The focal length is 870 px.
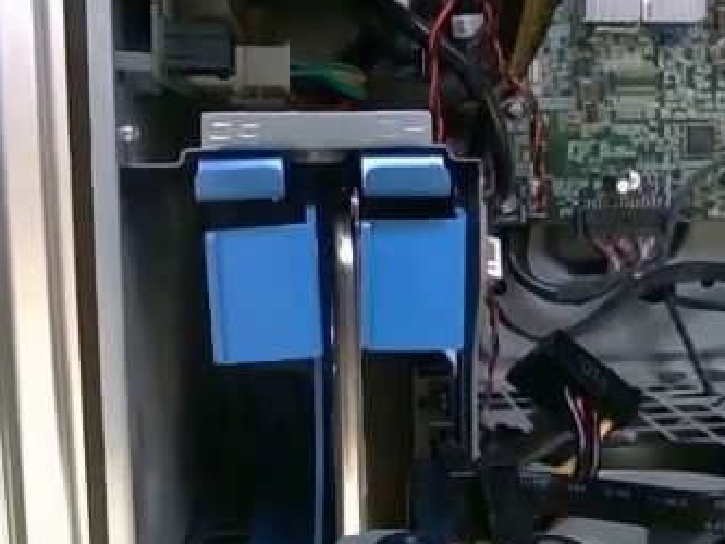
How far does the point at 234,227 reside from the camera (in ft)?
0.550

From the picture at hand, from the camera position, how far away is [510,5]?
240 millimetres

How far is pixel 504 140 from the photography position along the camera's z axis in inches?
9.33

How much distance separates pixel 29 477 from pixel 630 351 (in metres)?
0.225

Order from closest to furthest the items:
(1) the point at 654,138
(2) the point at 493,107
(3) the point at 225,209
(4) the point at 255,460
(3) the point at 225,209, (2) the point at 493,107, (4) the point at 255,460, (1) the point at 654,138

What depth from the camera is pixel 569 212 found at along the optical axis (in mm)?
308

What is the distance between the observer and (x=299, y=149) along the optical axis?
0.164 m

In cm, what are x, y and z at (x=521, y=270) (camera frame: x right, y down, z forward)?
(5.8, -0.1, 31.4)

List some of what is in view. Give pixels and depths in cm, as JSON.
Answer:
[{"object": "disk", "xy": [412, 283], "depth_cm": 16.9}]

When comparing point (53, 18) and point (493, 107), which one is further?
point (53, 18)

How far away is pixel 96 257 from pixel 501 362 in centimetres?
20.1

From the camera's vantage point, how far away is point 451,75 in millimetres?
231

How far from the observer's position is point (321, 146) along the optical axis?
0.164 metres

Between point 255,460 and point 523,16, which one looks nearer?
point 523,16

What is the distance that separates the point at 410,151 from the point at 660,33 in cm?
18.0

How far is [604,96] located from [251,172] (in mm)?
185

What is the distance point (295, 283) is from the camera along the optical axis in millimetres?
167

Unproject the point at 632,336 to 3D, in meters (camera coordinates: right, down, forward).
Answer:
(0.103, 0.024, 0.326)
